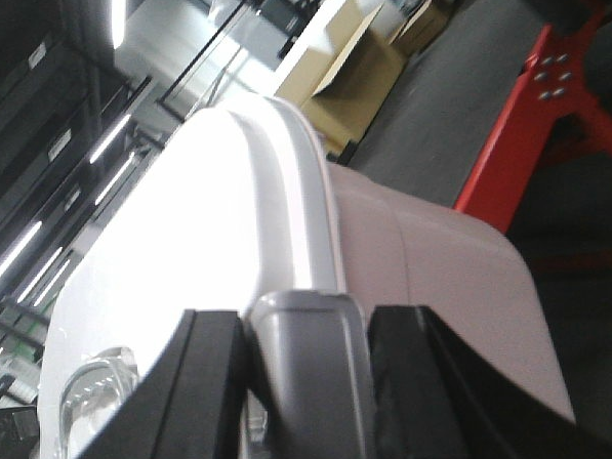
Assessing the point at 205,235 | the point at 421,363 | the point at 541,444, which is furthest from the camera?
the point at 205,235

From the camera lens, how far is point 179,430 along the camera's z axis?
0.072 metres

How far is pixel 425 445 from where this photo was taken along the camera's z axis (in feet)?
0.228

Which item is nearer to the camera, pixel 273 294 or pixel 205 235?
pixel 273 294

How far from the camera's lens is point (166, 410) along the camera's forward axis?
7.6cm

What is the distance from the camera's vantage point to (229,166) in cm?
18.8

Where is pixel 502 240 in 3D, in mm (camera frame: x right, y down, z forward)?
(109, 6, 285)

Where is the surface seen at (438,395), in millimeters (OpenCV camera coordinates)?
(20, 25, 79)

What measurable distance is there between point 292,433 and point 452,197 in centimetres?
76.6

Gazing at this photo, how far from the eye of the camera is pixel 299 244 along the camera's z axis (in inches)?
6.28

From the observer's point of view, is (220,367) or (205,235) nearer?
(220,367)

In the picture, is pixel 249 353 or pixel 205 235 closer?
pixel 249 353

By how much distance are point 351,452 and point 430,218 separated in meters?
0.162

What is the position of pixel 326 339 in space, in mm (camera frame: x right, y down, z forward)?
(4, 22, 101)

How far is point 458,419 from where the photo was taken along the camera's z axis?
0.074 m

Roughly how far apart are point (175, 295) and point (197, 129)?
0.075 meters

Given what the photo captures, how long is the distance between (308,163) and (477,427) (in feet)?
0.389

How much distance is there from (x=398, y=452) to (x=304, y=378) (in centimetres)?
2.7

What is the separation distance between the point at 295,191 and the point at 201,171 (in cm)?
5.5

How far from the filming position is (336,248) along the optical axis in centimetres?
16.4

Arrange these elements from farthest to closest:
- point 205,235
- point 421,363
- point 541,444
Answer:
point 205,235, point 421,363, point 541,444

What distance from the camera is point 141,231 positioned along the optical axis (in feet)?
0.777

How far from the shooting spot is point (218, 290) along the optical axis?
16.4cm
